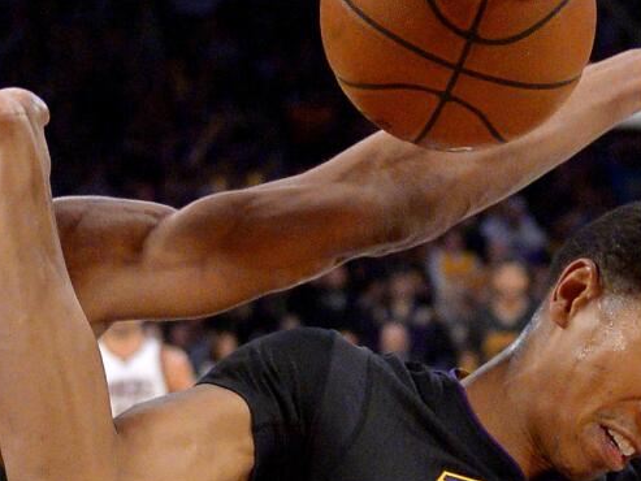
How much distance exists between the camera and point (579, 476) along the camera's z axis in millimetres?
2107

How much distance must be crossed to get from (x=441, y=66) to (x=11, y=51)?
15.1m

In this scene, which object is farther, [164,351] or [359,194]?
[164,351]

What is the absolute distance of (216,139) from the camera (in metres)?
16.2

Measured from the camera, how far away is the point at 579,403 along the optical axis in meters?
2.08

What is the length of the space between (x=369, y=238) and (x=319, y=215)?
9cm

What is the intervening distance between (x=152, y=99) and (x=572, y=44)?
14.7 metres

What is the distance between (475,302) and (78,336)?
36.0 ft

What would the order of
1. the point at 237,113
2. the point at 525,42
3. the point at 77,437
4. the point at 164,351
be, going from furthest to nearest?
the point at 237,113
the point at 164,351
the point at 525,42
the point at 77,437

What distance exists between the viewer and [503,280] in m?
10.6

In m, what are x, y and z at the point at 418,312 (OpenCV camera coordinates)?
(0.75, 0.56, 12.69)

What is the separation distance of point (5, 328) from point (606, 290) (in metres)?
0.77

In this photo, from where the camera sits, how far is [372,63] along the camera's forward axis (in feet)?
7.37

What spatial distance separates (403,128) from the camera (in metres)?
2.29

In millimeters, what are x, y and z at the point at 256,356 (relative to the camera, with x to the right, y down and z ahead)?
(-80, 147, 2080)

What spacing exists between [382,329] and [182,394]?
34.4 ft

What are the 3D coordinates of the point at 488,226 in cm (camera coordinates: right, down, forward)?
(147, -12, 1436)

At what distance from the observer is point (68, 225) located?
93.7 inches

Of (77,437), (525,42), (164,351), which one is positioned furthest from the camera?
(164,351)

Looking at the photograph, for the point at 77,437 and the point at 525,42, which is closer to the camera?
the point at 77,437

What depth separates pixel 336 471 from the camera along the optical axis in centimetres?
206

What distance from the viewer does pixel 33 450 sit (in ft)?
6.07

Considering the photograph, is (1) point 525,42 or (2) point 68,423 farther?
(1) point 525,42
